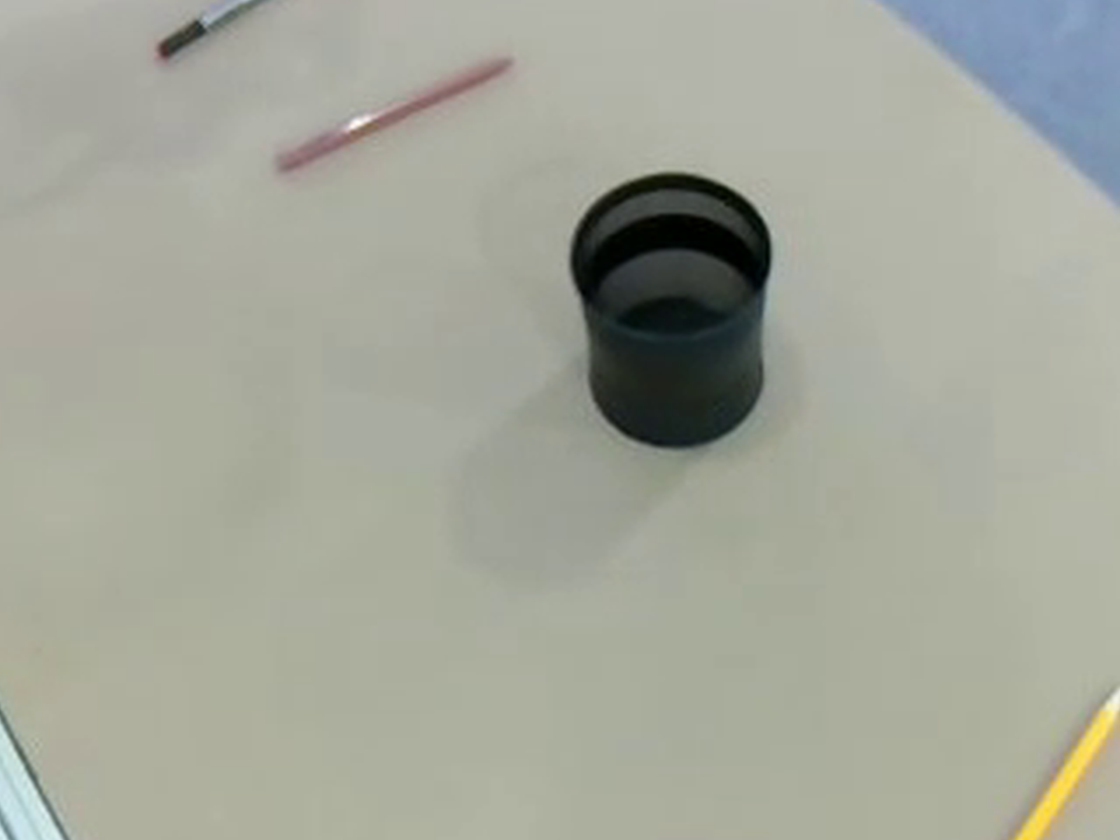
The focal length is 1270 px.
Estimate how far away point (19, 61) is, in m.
0.724
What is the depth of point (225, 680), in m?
0.570
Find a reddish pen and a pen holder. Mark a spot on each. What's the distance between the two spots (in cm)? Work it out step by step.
Reddish pen: pixel (470, 78), depth ~ 66.9 cm
Pen holder: pixel (673, 253), depth ~ 55.1 cm
Gap in the image plane ~ 16.9 cm
Depth gap = 66.9 - 55.1 = 11.8 cm
Distance = sqrt(gap in the image plane**2 + depth gap**2) = sqrt(16.9**2 + 11.8**2) = 20.6 cm
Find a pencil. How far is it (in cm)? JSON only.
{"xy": [1093, 736], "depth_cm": 51.0}
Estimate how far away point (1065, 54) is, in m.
1.800
